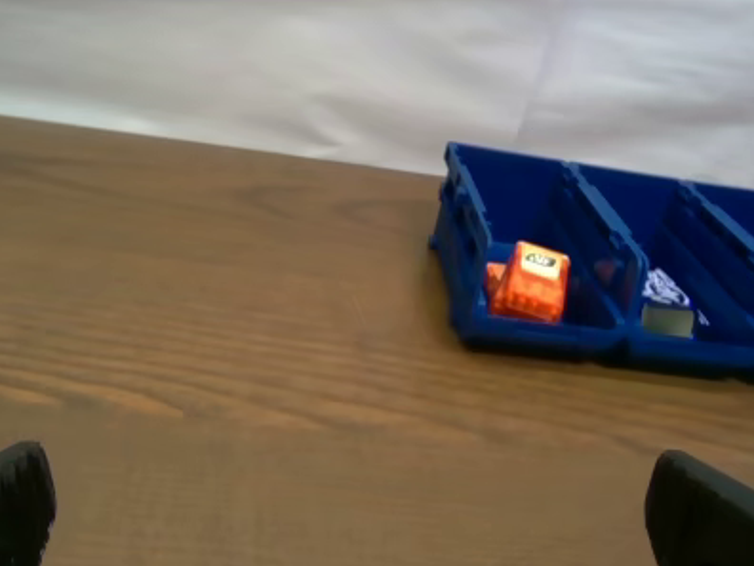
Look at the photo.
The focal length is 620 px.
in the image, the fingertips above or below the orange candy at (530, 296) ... below
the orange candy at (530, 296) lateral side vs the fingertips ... right
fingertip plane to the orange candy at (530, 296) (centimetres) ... 27.1
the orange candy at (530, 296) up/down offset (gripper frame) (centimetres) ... down by 11.9
